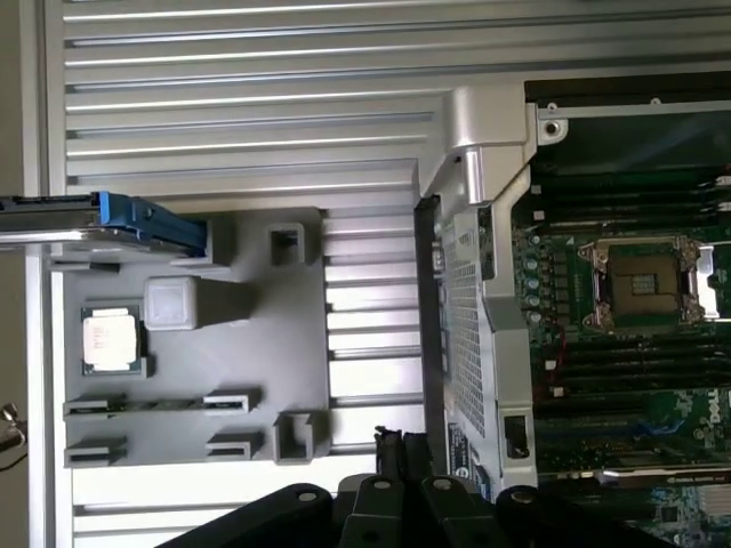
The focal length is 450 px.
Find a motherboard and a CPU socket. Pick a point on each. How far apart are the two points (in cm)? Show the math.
Motherboard: at (623, 254), depth ≈ 36.0 cm
CPU socket: at (645, 290), depth ≈ 35.9 cm
Difference across the image ≈ 3.5 cm
Depth difference = 36.0 - 35.9 = 0.1 cm
Straight-line distance = √(difference across the image² + depth difference²) = √(3.5² + 0.1²) = 3.5 cm
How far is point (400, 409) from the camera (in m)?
0.37
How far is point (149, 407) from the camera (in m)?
0.35
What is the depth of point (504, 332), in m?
0.21
